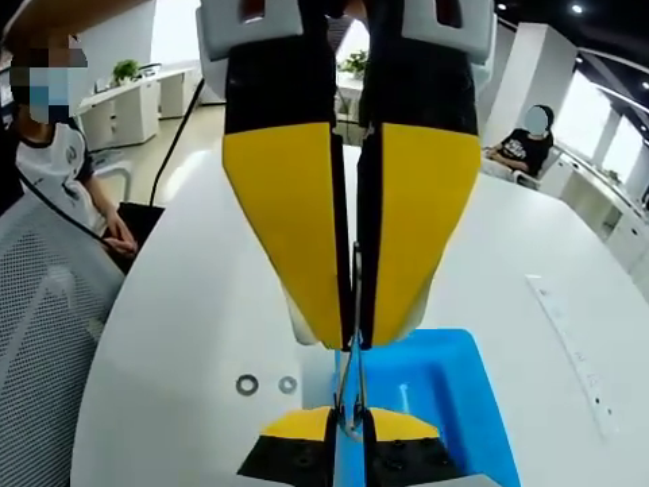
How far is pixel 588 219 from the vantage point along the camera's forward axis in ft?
7.15

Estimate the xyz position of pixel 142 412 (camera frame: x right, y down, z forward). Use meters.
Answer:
(-0.158, 0.132, 0.172)

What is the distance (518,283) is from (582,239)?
0.49m

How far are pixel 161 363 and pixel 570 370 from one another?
47.4 cm

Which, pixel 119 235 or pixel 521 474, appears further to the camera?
pixel 119 235

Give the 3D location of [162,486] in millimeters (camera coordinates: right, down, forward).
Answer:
(-129, 171, 127)

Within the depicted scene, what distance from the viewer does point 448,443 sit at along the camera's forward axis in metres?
0.18

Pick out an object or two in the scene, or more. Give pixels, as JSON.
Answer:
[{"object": "tweezers", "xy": [352, 370]}]

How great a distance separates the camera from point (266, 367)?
0.747ft

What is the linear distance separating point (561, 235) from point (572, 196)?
2562 millimetres

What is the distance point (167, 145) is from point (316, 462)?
3243 mm

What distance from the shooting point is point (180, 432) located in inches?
6.59

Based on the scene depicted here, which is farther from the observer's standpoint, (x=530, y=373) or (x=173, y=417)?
(x=530, y=373)

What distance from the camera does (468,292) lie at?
0.34 meters

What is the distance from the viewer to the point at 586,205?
6.951 feet

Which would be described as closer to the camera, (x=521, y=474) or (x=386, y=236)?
(x=386, y=236)

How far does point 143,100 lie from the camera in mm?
2386

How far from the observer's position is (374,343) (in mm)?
60
